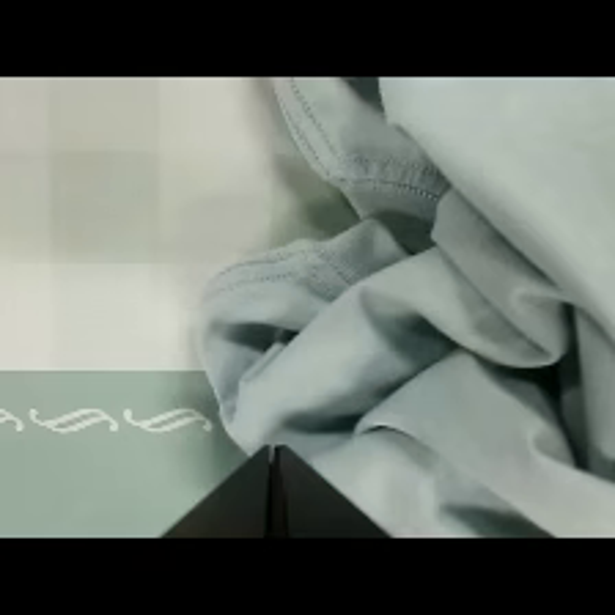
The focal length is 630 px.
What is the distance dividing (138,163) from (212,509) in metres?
0.144

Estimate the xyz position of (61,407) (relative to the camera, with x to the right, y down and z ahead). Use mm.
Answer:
(-81, 26, 248)

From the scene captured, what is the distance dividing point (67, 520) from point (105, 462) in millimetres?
28

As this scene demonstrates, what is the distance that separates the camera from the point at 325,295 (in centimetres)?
20.9

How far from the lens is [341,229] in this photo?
0.789 ft

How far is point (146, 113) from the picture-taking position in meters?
0.233

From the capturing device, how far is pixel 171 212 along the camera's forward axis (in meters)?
0.238

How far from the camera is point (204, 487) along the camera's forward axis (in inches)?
9.98

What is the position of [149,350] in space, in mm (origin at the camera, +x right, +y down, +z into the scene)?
(-46, 3, 246)

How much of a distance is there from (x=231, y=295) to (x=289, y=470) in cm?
7.3

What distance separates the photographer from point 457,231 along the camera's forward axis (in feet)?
0.593

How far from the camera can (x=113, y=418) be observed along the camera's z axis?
249mm

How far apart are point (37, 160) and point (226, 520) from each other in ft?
0.535

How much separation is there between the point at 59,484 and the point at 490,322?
0.572 feet

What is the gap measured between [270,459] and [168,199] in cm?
11.1

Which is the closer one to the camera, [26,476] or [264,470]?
[264,470]

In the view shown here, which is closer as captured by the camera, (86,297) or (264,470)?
(264,470)

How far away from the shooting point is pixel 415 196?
201 mm

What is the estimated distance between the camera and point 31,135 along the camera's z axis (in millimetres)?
233

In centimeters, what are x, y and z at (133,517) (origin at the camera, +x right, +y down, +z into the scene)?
(-5.4, 7.1, 25.4)
